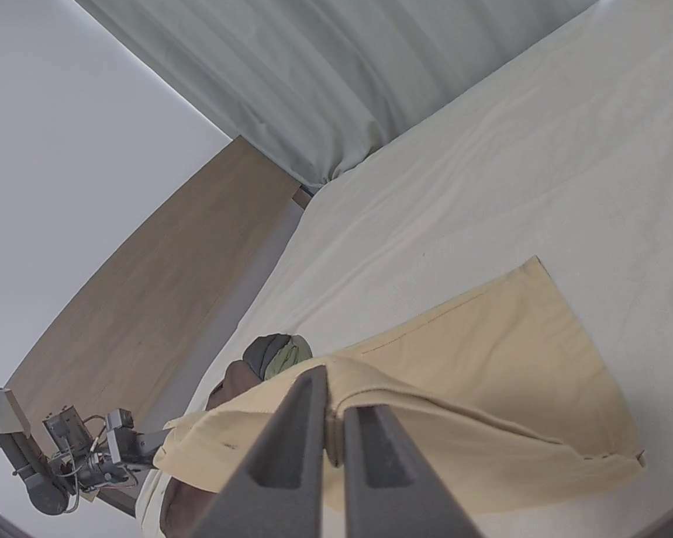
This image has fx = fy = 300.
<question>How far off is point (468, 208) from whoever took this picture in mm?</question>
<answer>494 mm</answer>
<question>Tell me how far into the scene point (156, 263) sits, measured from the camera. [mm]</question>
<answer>966 mm</answer>
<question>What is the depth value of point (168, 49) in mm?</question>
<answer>1035 mm</answer>
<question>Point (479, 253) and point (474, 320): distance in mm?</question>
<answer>109 mm</answer>
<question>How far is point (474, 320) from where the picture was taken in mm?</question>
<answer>355 mm</answer>
